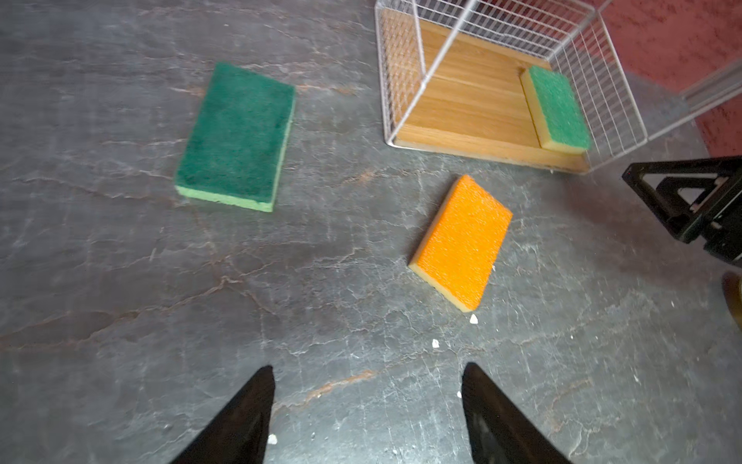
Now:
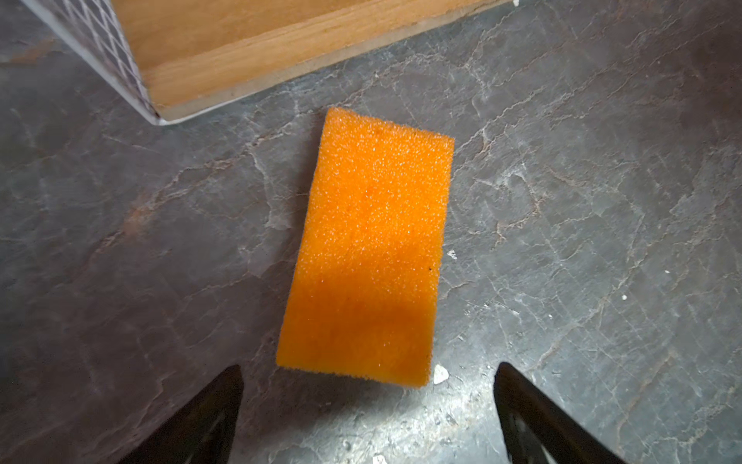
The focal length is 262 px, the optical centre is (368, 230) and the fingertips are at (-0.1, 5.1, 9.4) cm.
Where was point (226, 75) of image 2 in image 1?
[426, 139]
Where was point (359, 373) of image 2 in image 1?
[447, 287]
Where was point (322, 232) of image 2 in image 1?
[449, 221]
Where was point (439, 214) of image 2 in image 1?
[498, 243]
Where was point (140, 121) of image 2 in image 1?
[378, 138]
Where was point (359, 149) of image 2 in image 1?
[472, 196]
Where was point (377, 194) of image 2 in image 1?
[474, 218]
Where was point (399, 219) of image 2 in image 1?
[481, 234]
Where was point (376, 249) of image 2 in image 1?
[469, 240]
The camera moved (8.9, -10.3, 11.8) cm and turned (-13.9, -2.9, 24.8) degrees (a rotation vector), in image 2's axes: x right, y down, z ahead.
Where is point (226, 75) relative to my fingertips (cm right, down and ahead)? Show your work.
In image 1: (426, 139)
Lens distortion: small
Corrected for the turn = (426, 139) rotated by (13.9, 2.9, -24.8) degrees = (384, 38)
Shift in x = 384 - 226 = 158 px
Pixels from centre = 384 - 368 = 16 px
Depth = (focal length × move right - pixels from centre × move ahead) / shift = (262 × 8.9 - 16 × 11.8) / 158 = (2331.8 - 188.8) / 158 = 2143 / 158 = 13.6 cm
Right of the camera ≈ -7.4 cm
Down from the camera ≈ -7.6 cm
From the fingertips = (right, down, depth) - fingertips = (-7.4, -7.6, 13.6) - (-0.1, 5.1, 9.4) = (-7.3, -12.7, 4.2) cm
Between the fingers? no
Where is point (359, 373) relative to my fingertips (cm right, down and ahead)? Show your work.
In image 1: (447, 287)
Lens distortion: small
Corrected for the turn = (447, 287) rotated by (13.9, 2.9, -24.8) degrees = (464, 183)
Shift in y = 183 - 373 = -190 px
Pixels from centre = 183 - 230 = -47 px
Depth = (focal length × move down - pixels from centre × move ahead) / shift = (262 × (-10.3) - (-47) × 11.8) / (-190) = (-2698.6 - (-554.6)) / (-190) = -2144 / (-190) = 11.3 cm
Right of the camera ≈ -0.4 cm
Down from the camera ≈ 5.8 cm
From the fingertips = (right, down, depth) - fingertips = (-0.4, 5.8, 11.3) - (-0.1, 5.1, 9.4) = (-0.3, 0.7, 1.9) cm
Between the fingers? maybe
